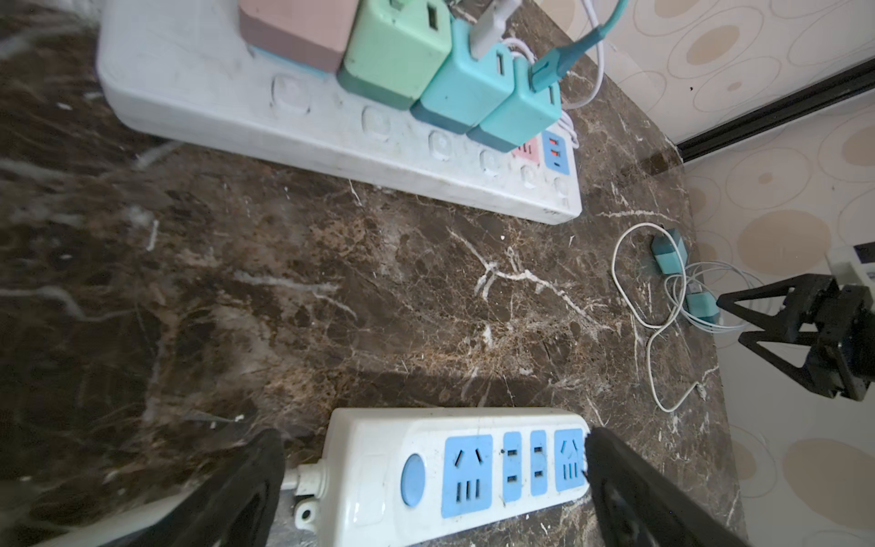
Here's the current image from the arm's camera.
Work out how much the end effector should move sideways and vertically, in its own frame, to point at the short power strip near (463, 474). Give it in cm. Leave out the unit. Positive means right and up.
[1.5, -6.9]

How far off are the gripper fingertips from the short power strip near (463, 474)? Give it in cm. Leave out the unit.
7.9

